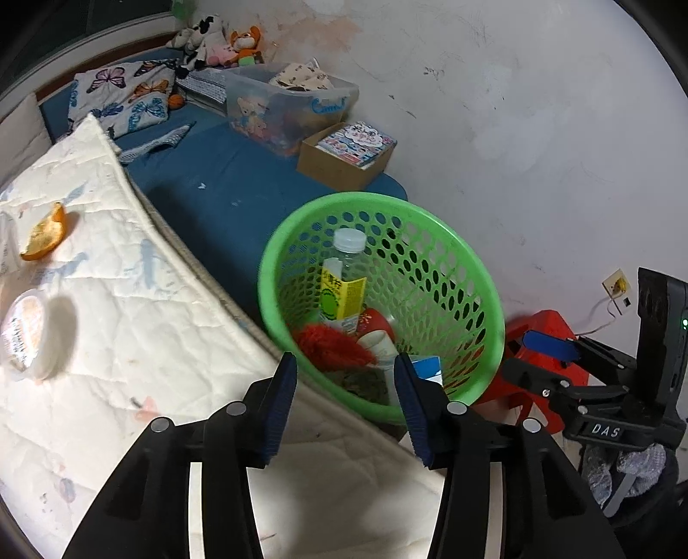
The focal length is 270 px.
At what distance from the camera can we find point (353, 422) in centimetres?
14.6

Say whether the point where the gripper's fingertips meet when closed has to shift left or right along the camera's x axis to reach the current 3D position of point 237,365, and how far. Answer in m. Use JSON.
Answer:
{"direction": "left", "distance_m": 0.062}

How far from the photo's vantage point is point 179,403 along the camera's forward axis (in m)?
0.122

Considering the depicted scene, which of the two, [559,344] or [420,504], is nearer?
[420,504]

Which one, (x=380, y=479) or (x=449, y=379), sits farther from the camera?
(x=449, y=379)

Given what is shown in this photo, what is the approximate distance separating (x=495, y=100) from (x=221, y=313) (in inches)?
31.87

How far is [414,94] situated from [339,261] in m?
0.676

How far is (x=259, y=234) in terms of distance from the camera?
585mm

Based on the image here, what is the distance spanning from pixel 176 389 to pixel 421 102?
0.884 metres

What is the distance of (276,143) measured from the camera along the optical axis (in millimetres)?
735

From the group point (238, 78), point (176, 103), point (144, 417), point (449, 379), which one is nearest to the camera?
point (144, 417)

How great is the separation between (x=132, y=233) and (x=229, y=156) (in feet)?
2.265

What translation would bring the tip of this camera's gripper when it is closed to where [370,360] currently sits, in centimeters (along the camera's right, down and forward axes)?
(3.6, 5.5, 21.0)

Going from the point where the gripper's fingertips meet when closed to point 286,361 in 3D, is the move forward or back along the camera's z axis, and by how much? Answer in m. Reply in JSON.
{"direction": "back", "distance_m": 0.020}

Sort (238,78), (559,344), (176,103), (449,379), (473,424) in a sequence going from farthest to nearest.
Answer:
(176,103) → (238,78) → (449,379) → (559,344) → (473,424)

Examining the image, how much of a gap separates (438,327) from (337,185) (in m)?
0.526

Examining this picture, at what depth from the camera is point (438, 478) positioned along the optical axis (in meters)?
0.134

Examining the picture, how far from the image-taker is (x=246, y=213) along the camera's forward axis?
60.7 cm

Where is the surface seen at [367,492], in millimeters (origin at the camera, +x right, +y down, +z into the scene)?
(14, 118, 123)

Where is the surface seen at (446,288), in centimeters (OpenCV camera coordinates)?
(14.4, -0.5, 35.1)

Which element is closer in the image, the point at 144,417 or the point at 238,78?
the point at 144,417

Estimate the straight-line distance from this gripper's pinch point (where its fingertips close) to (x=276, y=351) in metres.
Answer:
0.053

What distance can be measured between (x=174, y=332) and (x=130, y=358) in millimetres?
38

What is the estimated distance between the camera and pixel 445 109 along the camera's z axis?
605 mm

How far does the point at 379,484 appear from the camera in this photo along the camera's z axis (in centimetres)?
12.7

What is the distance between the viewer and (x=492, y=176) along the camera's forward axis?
2.127ft

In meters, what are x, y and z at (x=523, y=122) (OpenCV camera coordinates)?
(0.494, -0.465, 0.482)
